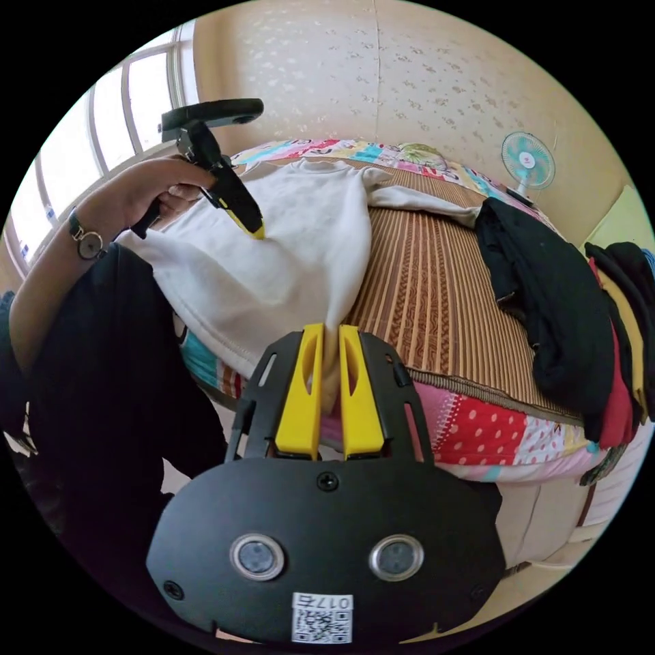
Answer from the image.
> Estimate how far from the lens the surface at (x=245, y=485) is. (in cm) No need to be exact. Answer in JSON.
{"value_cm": 4}
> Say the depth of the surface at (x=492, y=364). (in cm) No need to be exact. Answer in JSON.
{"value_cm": 17}
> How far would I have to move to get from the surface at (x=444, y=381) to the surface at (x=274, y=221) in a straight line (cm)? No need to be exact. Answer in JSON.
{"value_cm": 35}
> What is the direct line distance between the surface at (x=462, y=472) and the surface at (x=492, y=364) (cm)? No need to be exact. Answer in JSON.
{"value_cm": 12}
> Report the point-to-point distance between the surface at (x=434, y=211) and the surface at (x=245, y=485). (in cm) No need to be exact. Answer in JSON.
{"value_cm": 52}
